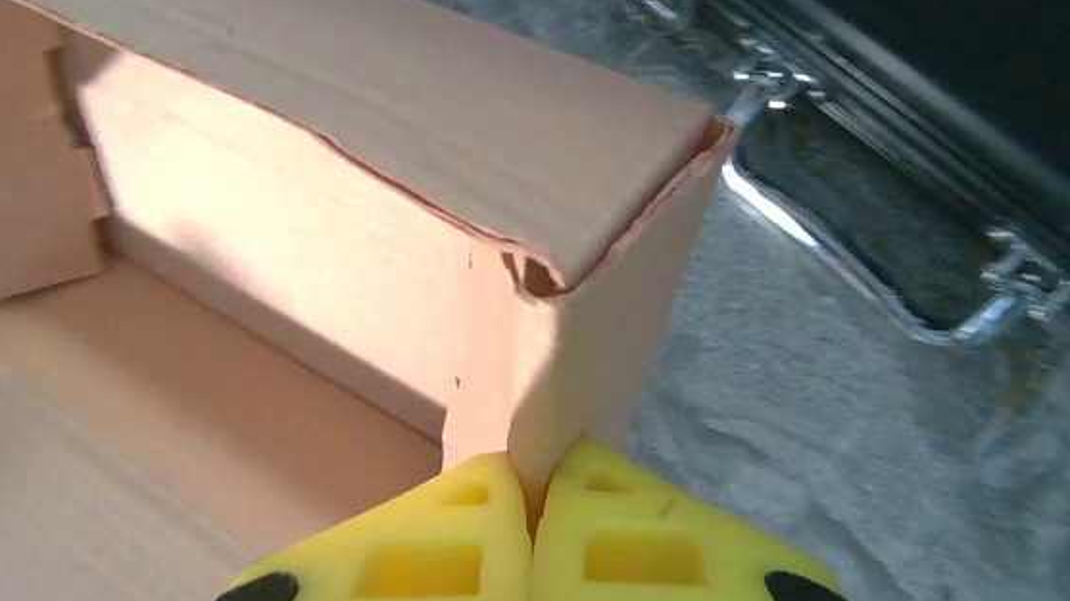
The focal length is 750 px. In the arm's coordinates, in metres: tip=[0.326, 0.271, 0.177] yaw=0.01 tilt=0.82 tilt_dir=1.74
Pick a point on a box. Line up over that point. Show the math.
Box: at (291, 237)
Spot straight below the gripper: (616, 493)
Gap right in the picture ≈ -0.053 m
Gap up in the picture ≈ 0.049 m
Picture right, in the arm's axes = (cos(yaw), sin(yaw)) = (cos(0.01), sin(0.01)) = (1.000, 0.010)
Picture up, in the arm's axes = (-sin(yaw), cos(yaw)) = (-0.010, 1.000)
Move = gap right · picture right + gap up · picture up = -0.053 · (1.000, 0.010) + 0.049 · (-0.010, 1.000) = (-0.053, 0.048) m
New position = tip + move = (0.326, 0.271) + (-0.053, 0.048) = (0.273, 0.319) m
Distance to move = √((-0.053)² + 0.048²) = 0.072 m
Lined up before the move (within 0.02 m)? 0.072 ≥ 0.02, so no
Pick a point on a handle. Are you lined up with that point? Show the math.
Handle: at (1028, 285)
Spot straight below the gripper: (616, 493)
Gap right in the picture ≈ 0.121 m
Gap up in the picture ≈ 0.052 m
Picture right, in the arm's axes = (cos(yaw), sin(yaw)) = (cos(0.01), sin(0.01)) = (1.000, 0.010)
Picture up, in the arm's axes = (-sin(yaw), cos(yaw)) = (-0.010, 1.000)
Move = gap right · picture right + gap up · picture up = 0.121 · (1.000, 0.010) + 0.052 · (-0.010, 1.000) = (0.120, 0.053) m
New position = tip + move = (0.326, 0.271) + (0.120, 0.053) = (0.446, 0.324) m
Distance to move = √(0.120² + 0.053²) = 0.131 m
Lined up (within 0.02 m)? 0.131 ≥ 0.02, so no
